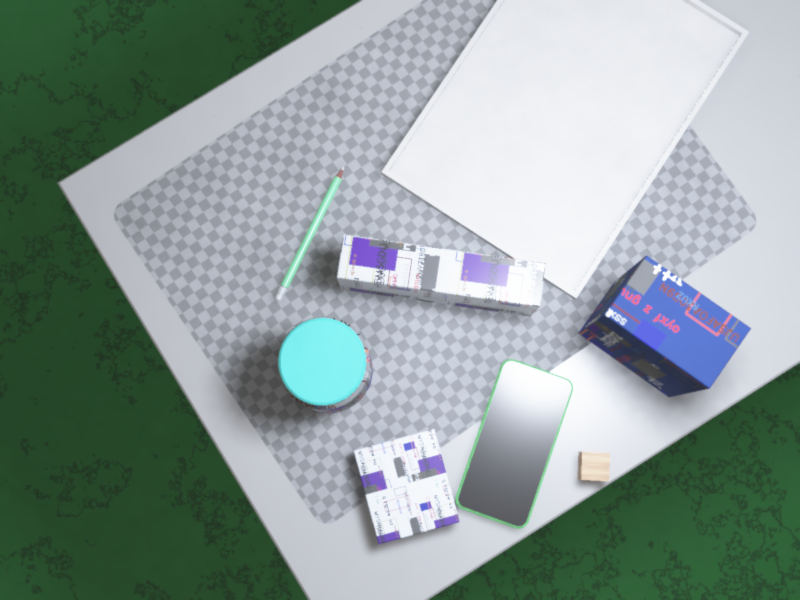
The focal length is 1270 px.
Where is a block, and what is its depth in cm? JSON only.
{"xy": [593, 466], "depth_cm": 112.6}
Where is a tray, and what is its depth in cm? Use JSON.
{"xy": [562, 122], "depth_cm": 118.6}
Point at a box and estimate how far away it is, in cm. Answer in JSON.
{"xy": [664, 330], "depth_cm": 100.7}
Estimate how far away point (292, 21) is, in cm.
202.0
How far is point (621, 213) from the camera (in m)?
1.176
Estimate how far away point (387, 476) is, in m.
1.123
